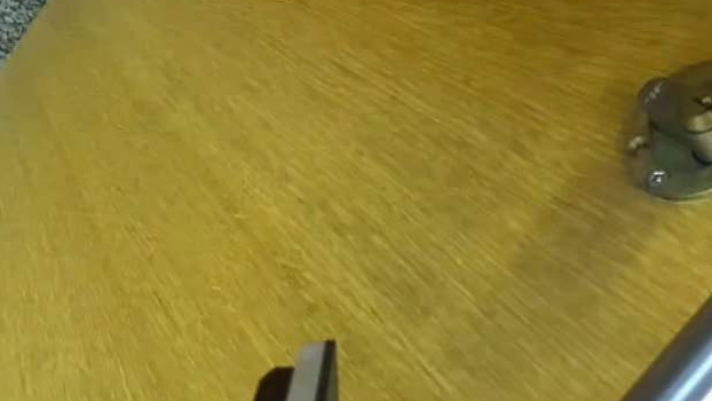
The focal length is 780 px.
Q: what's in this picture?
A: A tilted, slightly blurry view of a wood-grain panel, with a round metal fitting at the right, a shiny metal bar in the lower right corner, a gripper tip at the bottom and a bit of speckled grey in the top left corner.
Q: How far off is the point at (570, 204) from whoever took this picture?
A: 300 mm.
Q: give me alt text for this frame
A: Close-up of a yellowish-brown wood-grain surface with a screwed-on metal fitting at the right edge.
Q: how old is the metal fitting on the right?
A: Can't tell its age from a photo.
